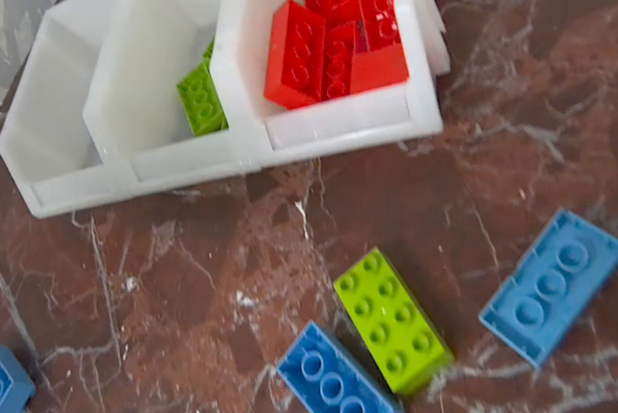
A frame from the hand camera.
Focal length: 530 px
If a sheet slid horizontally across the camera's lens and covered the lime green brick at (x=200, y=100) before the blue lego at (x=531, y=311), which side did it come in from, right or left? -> left
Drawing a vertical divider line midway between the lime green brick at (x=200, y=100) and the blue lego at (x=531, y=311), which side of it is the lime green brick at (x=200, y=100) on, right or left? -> left
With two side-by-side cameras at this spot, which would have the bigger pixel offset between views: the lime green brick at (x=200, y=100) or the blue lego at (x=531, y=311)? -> the blue lego
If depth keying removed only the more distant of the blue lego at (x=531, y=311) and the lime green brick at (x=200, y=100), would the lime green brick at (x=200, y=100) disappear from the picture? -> yes
